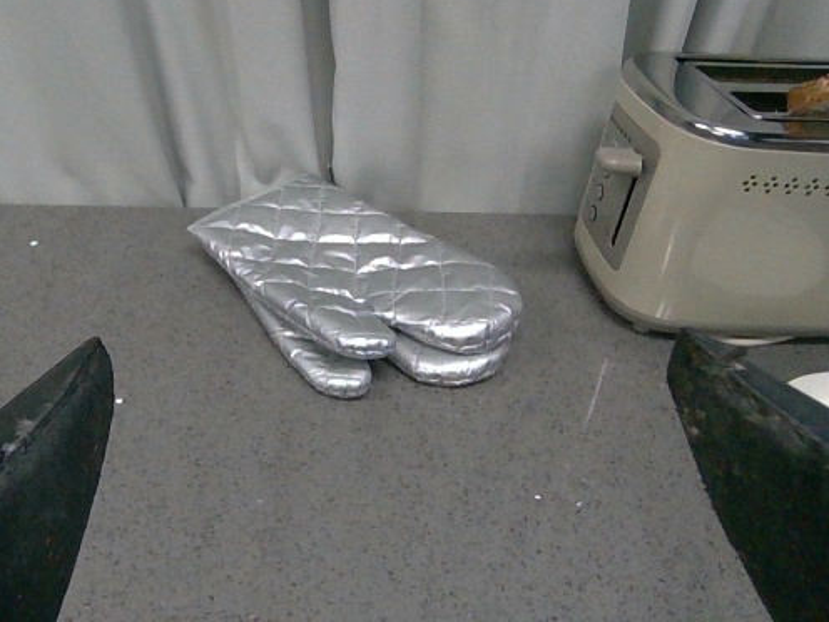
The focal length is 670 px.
1. left or right for the toaster
Right
